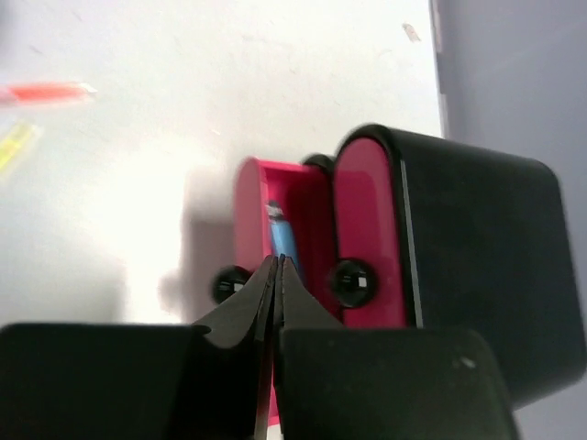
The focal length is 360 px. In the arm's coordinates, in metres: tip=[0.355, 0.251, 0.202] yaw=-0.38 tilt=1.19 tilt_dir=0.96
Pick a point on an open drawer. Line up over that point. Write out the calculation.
Open drawer: pixel (249, 211)
Spot straight below the gripper: (175, 287)
Offset right in the picture ~ 0.025 m
Offset up in the picture ~ 0.049 m
Picture right, in the arm's axes = (cos(yaw), sin(yaw)) = (cos(-0.38), sin(-0.38)) = (0.929, -0.371)
Picture up, in the arm's axes = (-sin(yaw), cos(yaw)) = (0.371, 0.929)
Move = offset right * picture right + offset up * picture up = 0.025 * (0.929, -0.371) + 0.049 * (0.371, 0.929) = (0.041, 0.036) m
Goal = tip + move = (0.355, 0.251) + (0.041, 0.036) = (0.396, 0.287) m
Distance to move = sqrt(0.041**2 + 0.036**2) = 0.055 m
Lined up to begin with (within 0.02 m)? 0.055 >= 0.02, so no
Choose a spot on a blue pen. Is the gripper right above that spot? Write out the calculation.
Blue pen: pixel (282, 238)
Spot straight below the gripper: (175, 287)
Offset right in the picture ~ 0.059 m
Offset up in the picture ~ 0.035 m
Picture right, in the arm's axes = (cos(yaw), sin(yaw)) = (cos(-0.38), sin(-0.38)) = (0.929, -0.371)
Picture up, in the arm's axes = (-sin(yaw), cos(yaw)) = (0.371, 0.929)
Move = offset right * picture right + offset up * picture up = 0.059 * (0.929, -0.371) + 0.035 * (0.371, 0.929) = (0.068, 0.011) m
Goal = tip + move = (0.355, 0.251) + (0.068, 0.011) = (0.423, 0.262) m
Distance to move = sqrt(0.068**2 + 0.011**2) = 0.069 m
Lined up (within 0.02 m)? 0.069 >= 0.02, so no
